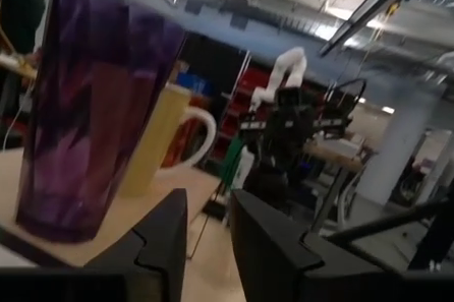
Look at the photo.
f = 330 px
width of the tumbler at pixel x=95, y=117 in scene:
7cm
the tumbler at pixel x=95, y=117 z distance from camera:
20cm
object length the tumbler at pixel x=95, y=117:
16cm
